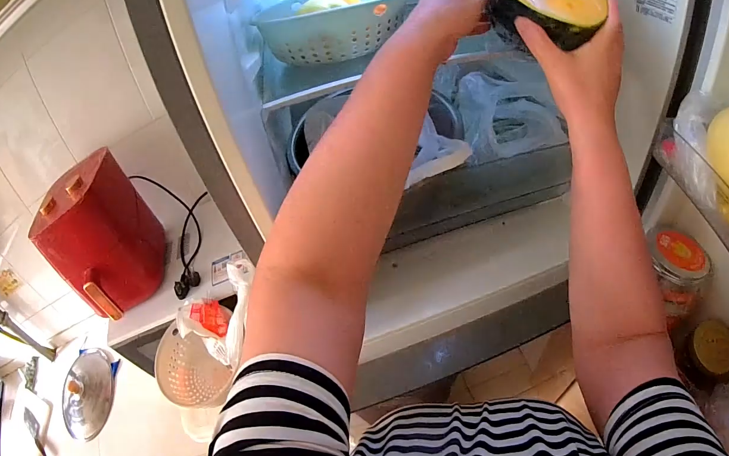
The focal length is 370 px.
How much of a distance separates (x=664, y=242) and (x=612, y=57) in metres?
0.23

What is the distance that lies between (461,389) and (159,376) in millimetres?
1144

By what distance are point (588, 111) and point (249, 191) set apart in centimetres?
29.5

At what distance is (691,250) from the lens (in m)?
0.30

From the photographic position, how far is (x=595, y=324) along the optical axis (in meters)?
0.29

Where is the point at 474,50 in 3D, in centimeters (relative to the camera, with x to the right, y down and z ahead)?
(12.0, -21.1, 38.0)

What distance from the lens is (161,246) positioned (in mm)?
755

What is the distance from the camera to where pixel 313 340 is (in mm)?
241

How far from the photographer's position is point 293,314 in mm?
250

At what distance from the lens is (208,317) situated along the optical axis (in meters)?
0.61

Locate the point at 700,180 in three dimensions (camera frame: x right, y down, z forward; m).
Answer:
(0.282, -0.050, 0.212)

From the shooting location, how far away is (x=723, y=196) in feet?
0.63

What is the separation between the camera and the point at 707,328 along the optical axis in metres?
0.26

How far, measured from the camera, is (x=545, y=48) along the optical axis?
0.874 ft

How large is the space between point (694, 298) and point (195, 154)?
1.710 ft

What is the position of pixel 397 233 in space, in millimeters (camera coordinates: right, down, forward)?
(47, 8, 525)

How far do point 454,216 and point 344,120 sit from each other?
0.32m
